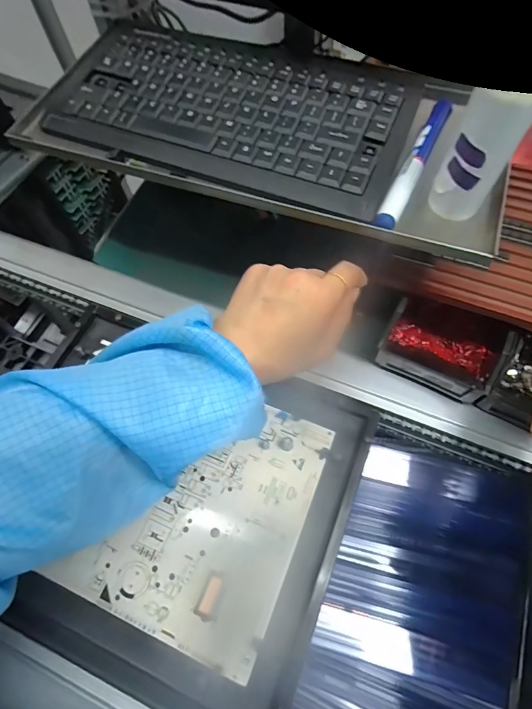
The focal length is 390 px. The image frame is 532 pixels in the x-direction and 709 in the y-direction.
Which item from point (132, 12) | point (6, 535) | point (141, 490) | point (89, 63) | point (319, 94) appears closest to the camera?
point (6, 535)

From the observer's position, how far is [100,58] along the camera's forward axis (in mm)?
366

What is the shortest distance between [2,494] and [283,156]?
0.975 ft

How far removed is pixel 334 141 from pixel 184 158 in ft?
0.40

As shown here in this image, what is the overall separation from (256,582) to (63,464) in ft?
0.63

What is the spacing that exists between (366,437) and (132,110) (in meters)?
0.36

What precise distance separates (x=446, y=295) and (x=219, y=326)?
0.706 feet

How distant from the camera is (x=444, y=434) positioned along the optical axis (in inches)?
15.03

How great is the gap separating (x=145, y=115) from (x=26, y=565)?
354 mm

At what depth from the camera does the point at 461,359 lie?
1.276 feet

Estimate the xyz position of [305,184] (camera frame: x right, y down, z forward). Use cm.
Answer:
(3.0, -12.9, 29.7)

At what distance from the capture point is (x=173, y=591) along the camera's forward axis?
0.32m

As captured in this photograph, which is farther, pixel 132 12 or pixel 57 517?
pixel 132 12

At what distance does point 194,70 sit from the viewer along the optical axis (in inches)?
13.79

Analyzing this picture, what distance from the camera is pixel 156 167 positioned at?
12.76 inches

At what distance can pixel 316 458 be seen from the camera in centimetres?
36.7

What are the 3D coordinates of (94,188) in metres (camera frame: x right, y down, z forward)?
(-0.342, -0.331, 0.780)

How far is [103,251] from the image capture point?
474 millimetres

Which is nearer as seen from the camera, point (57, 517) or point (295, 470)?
point (57, 517)

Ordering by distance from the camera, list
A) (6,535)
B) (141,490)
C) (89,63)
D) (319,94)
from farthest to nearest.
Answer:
(89,63)
(319,94)
(141,490)
(6,535)

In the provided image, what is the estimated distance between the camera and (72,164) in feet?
2.40

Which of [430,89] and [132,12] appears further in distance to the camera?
[132,12]

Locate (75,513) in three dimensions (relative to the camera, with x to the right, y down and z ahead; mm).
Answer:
(-118, 99, 243)
